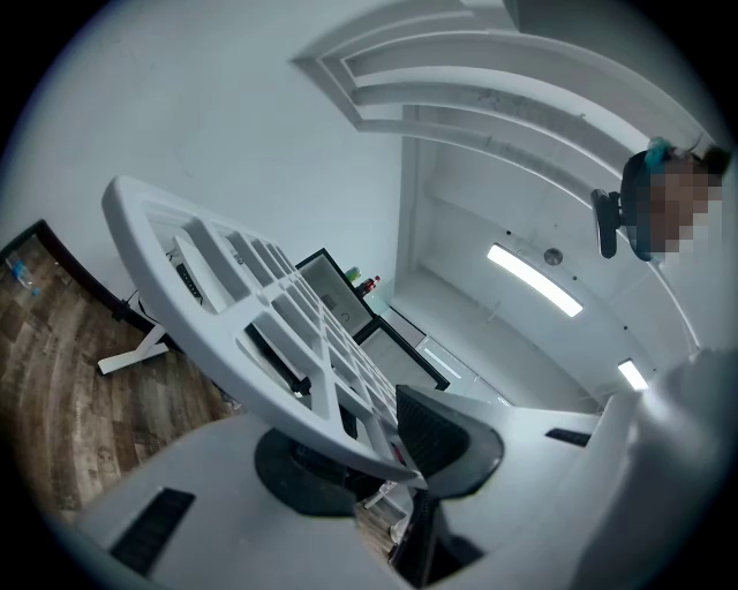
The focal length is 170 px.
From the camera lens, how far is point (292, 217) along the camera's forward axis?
1.068 metres

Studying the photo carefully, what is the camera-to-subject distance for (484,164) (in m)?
1.463

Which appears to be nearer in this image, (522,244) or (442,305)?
(522,244)

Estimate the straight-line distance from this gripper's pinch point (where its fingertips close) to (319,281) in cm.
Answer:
74.5

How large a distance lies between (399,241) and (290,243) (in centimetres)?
164.9

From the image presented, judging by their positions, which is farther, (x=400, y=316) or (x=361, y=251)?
(x=400, y=316)

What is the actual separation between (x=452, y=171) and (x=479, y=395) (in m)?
3.142

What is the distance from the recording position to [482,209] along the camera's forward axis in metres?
1.802

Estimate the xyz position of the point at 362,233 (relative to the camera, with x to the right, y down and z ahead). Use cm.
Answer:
(-7.3, -63.0, 168.5)

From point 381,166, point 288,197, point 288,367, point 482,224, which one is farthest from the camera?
point 482,224

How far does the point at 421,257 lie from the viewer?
3069mm

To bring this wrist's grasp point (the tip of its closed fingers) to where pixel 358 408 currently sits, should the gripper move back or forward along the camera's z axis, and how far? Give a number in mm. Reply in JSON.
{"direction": "back", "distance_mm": 26}

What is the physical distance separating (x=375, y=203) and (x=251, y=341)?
5.169 feet

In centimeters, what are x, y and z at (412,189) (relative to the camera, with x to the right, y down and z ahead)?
(53.9, -136.4, 199.1)

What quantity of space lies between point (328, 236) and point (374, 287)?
784 millimetres

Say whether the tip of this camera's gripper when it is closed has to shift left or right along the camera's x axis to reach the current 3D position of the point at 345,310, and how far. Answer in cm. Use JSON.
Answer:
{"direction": "left", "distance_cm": 12.7}

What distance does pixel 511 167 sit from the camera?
1278mm

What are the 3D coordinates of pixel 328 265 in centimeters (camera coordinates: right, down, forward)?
(-19.4, -14.1, 78.6)

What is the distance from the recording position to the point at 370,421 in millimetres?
86

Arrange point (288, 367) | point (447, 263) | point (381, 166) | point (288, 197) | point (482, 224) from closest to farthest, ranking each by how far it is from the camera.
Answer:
point (288, 367) → point (288, 197) → point (381, 166) → point (482, 224) → point (447, 263)

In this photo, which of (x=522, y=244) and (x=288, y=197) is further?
(x=522, y=244)

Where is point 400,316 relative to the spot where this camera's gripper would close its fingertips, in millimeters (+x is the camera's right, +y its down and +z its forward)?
(512, 293, 2795)

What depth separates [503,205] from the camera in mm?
1582

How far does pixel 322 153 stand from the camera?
0.953 meters

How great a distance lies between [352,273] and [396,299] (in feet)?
7.097

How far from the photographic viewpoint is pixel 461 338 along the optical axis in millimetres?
2504

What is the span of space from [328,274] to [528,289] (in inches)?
99.45
